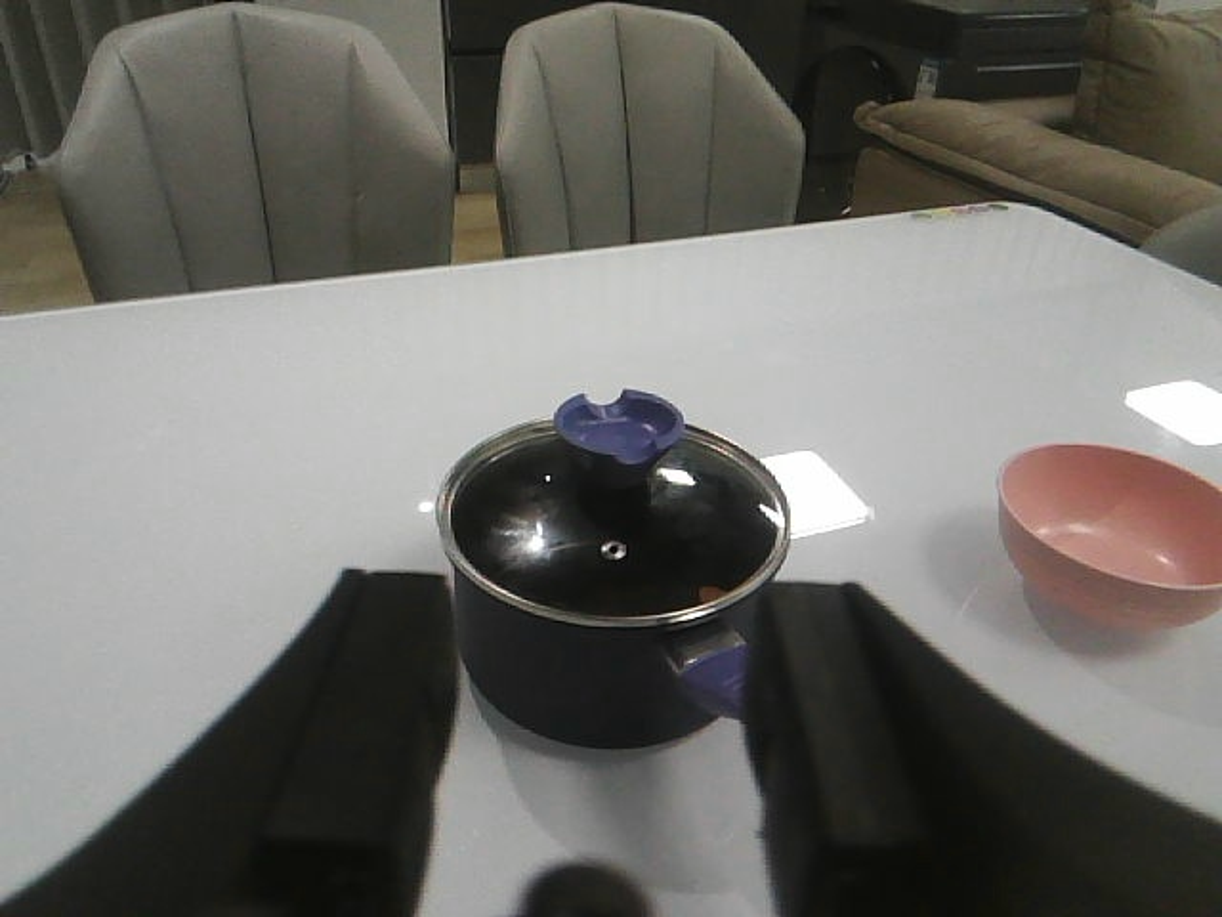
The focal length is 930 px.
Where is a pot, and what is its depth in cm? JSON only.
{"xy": [613, 533], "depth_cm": 42.5}
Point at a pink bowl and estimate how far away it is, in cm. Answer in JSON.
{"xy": [1110, 530], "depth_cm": 56.6}
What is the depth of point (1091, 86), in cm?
179.7
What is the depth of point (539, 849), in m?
0.396
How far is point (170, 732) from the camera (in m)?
0.446
